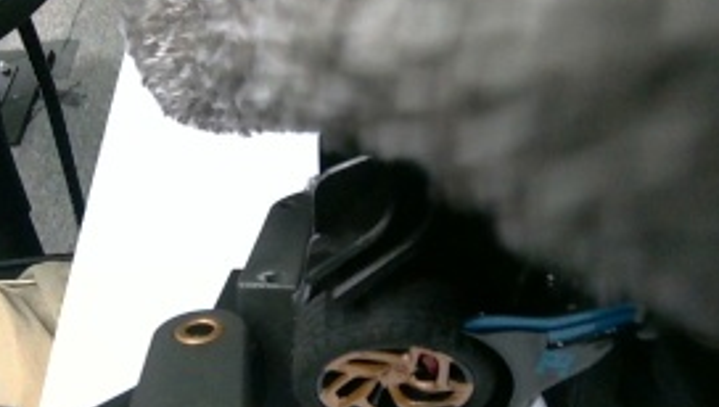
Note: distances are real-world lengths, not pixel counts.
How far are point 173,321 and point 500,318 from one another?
0.042m

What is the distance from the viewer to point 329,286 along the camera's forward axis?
0.259 ft

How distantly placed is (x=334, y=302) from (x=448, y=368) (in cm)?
1.7

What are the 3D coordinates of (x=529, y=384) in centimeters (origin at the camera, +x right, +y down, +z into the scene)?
(2.3, 2.5, 7.8)

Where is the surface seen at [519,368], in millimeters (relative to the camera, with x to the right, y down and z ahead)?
(21, 22, 77)

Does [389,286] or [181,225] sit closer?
[389,286]

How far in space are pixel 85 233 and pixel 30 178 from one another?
105.6cm

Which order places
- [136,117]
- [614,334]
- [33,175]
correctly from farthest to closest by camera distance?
[33,175] → [136,117] → [614,334]

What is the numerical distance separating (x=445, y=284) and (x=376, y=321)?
11 mm

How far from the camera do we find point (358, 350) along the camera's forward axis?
2.93 inches

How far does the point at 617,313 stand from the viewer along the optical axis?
0.072 meters

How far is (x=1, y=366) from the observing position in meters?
0.284

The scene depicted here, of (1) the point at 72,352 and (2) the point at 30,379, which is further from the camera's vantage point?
(2) the point at 30,379

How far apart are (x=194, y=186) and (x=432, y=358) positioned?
18.4cm

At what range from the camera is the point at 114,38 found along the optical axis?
139.3 cm

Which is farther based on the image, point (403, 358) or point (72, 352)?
point (72, 352)

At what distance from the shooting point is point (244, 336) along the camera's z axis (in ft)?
0.228

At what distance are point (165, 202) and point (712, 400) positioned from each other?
212mm

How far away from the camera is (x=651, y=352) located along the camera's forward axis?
0.070 m

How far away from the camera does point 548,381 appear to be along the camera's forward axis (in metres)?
0.078

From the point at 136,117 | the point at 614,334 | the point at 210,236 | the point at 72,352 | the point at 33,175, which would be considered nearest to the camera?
the point at 614,334

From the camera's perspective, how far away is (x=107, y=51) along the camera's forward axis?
53.61 inches

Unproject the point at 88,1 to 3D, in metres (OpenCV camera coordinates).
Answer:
(-0.707, -0.528, 1.483)
